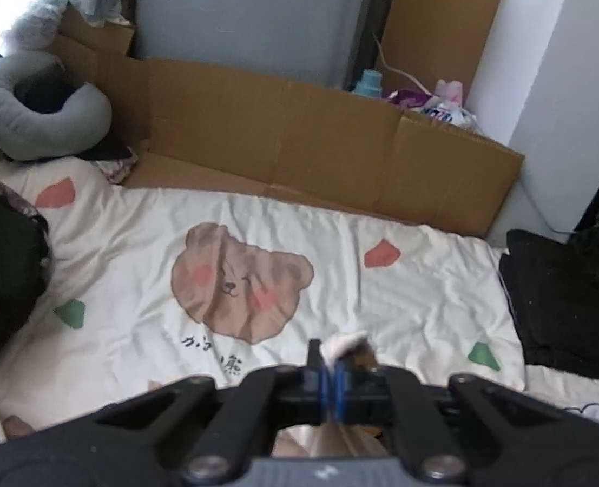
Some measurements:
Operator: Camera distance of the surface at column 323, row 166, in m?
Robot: about 0.761 metres
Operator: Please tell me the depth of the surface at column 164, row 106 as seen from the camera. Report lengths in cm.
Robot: about 77.8 centimetres
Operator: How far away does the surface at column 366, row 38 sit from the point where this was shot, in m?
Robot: about 0.843 metres
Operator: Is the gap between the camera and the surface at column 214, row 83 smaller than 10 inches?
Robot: no
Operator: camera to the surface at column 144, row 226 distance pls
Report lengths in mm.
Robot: about 616 millimetres
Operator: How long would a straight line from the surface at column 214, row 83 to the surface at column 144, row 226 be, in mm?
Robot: about 315 millimetres
